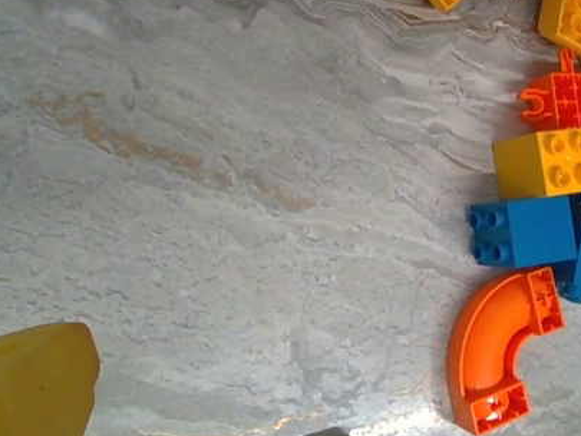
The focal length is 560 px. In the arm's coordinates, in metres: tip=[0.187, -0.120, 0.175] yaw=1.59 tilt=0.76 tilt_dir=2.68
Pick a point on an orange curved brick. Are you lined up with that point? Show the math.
Orange curved brick: pixel (504, 350)
Going straight down, the gripper lands at: (222, 297)
Error right in the image: about 0.137 m
Error up in the image: about -0.029 m
Image right, in the arm's axes = (cos(yaw), sin(yaw)) = (cos(1.59), sin(1.59)) = (-0.019, 1.000)
Image up, in the arm's axes = (-sin(yaw), cos(yaw)) = (-1.000, -0.019)
Move = error right * image right + error up * image up = 0.137 * (-0.019, 1.000) + (-0.029) * (-1.000, -0.019) = (0.026, 0.138) m
New position = tip + move = (0.187, -0.120) + (0.026, 0.138) = (0.213, 0.018) m
Length of the move = sqrt(0.026^2 + 0.138^2) = 0.140 m
Lined up (within 0.02 m)? 0.140 >= 0.02, so no
